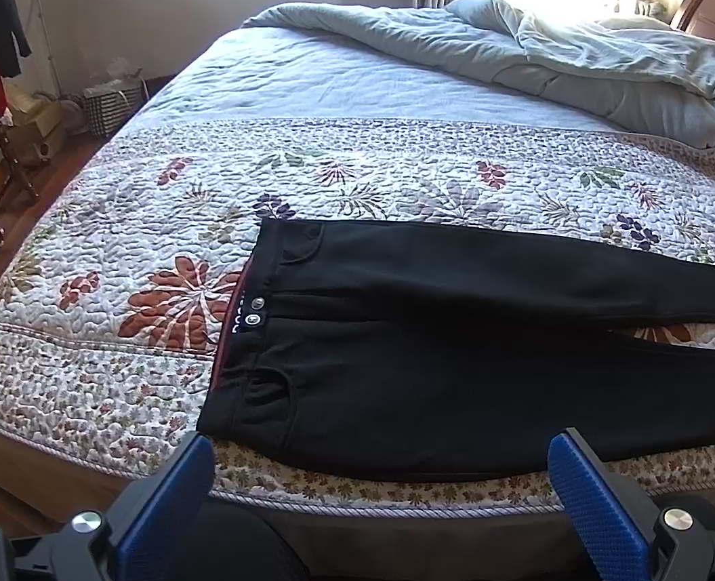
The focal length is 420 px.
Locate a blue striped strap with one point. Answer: No blue striped strap visible.
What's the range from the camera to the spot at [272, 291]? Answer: About 50.6 centimetres.
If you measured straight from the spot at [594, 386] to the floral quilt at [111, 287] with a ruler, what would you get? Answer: About 64.1 centimetres.
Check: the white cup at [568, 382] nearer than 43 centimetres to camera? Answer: Not found.
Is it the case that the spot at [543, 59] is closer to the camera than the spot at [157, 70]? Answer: Yep.
